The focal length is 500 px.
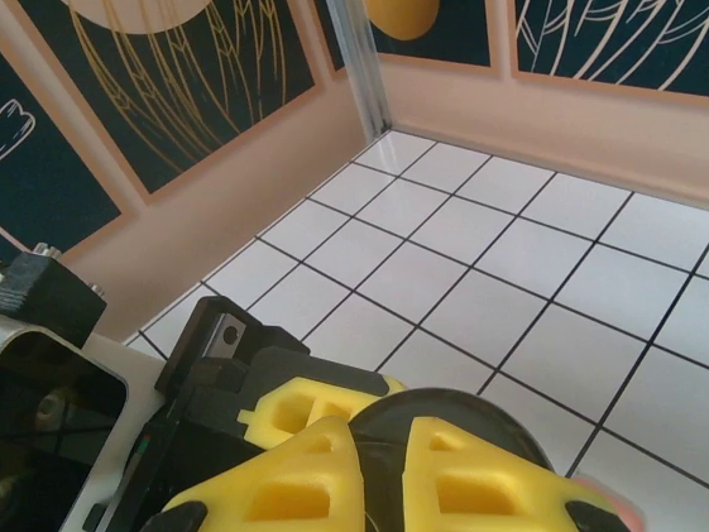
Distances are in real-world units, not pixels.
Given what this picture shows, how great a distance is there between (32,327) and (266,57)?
2.290 feet

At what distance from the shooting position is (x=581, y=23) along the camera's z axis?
544 millimetres

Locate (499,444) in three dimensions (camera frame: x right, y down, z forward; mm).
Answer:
(28, 35, 96)

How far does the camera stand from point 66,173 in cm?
59.5

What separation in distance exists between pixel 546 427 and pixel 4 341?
0.42 meters

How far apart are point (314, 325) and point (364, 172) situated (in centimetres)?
29.5

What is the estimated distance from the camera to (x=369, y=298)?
0.58 metres

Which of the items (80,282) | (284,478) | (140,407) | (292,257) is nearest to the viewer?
(284,478)

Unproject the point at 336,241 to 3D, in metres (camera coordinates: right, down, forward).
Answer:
(-0.023, -0.032, 0.674)

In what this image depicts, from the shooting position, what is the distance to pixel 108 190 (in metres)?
0.63

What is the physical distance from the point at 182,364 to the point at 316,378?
4.6 cm

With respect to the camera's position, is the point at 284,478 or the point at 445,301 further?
the point at 445,301

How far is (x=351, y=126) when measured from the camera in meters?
0.87

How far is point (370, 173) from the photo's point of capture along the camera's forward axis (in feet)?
2.51

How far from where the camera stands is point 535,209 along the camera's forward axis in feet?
2.01

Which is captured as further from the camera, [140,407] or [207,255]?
[207,255]

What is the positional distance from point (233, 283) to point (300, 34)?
382mm

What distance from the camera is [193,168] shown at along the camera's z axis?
70.1 cm

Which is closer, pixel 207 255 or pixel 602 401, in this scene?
pixel 602 401

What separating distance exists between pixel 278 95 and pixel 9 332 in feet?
2.35

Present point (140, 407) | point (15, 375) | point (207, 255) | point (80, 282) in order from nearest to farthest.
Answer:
point (15, 375)
point (80, 282)
point (140, 407)
point (207, 255)

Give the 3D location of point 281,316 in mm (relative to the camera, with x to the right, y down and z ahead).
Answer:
(-88, 61, 603)

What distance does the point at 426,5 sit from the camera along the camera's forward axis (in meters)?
0.68
